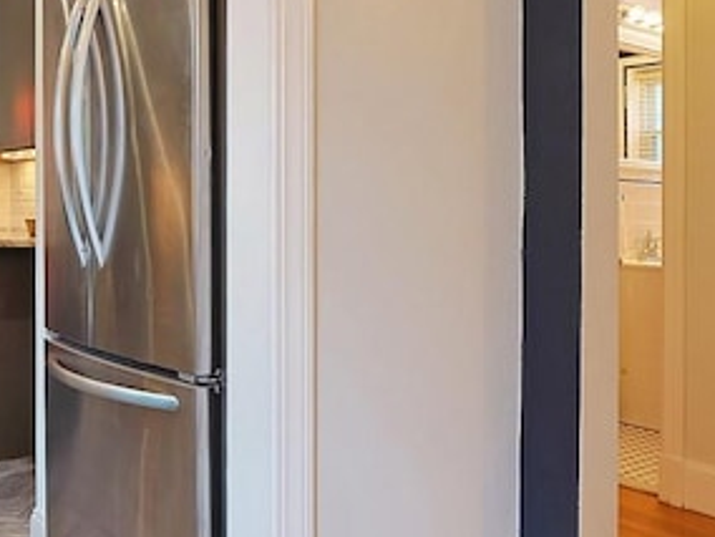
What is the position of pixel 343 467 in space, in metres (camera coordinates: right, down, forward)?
(-0.03, 0.42, 1.80)

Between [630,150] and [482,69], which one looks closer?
[482,69]

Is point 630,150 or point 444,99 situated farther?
point 630,150

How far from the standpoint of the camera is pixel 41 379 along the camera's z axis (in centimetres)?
248

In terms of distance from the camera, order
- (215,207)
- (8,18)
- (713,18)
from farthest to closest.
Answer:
1. (8,18)
2. (713,18)
3. (215,207)

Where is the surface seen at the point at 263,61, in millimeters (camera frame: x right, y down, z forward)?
(-190, -411, 1645)

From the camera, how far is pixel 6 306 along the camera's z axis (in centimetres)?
346

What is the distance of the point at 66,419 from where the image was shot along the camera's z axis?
2241 millimetres

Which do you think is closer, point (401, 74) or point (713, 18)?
point (401, 74)

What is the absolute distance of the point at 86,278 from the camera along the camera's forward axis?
2090mm

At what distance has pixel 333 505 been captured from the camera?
1787mm

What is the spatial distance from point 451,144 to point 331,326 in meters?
0.54

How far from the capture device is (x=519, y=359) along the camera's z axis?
7.11ft

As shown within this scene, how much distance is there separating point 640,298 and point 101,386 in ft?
10.5

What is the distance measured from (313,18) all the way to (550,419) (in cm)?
111

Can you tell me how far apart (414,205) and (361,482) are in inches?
24.2

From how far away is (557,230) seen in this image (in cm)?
208

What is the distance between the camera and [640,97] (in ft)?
18.3

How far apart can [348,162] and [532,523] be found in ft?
3.36

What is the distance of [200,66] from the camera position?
1745mm

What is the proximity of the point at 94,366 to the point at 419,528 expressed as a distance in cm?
87

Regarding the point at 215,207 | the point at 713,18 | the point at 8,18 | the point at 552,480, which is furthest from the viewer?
the point at 8,18

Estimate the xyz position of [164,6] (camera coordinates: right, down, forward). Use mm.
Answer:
(-427, -580, 1804)
